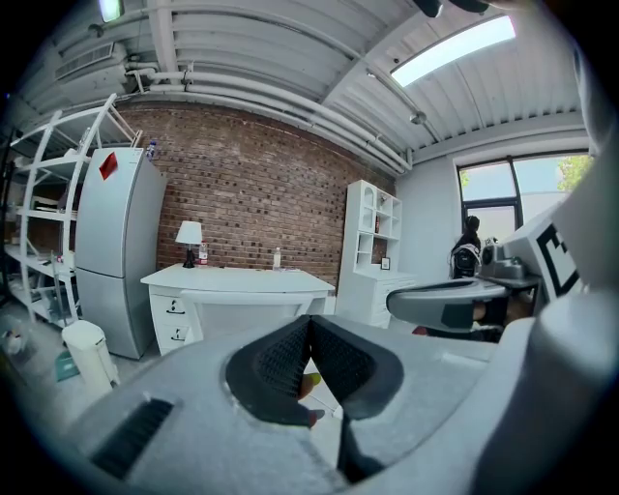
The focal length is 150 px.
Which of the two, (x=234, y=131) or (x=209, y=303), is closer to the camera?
(x=209, y=303)

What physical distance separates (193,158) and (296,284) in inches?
64.15

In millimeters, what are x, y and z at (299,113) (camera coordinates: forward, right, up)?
(1379, -125, 1529)

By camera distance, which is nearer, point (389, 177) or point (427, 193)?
point (427, 193)

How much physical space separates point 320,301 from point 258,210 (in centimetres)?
109.7

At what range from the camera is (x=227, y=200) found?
134.9cm

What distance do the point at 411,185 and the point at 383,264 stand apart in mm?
1521

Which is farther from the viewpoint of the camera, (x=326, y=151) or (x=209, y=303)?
(x=326, y=151)

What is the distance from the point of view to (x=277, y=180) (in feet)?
5.136

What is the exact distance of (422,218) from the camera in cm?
202.6

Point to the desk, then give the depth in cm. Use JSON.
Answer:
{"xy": [238, 283], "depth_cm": 85.7}

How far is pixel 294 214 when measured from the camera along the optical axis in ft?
5.491

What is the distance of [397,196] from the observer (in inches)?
97.73

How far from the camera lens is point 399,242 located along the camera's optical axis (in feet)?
7.288

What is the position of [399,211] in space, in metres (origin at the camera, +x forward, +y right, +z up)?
(2.167, 1.481, 0.538)

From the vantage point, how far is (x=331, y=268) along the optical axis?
6.337 ft

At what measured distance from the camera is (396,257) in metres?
2.203

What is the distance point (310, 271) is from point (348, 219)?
0.832 meters
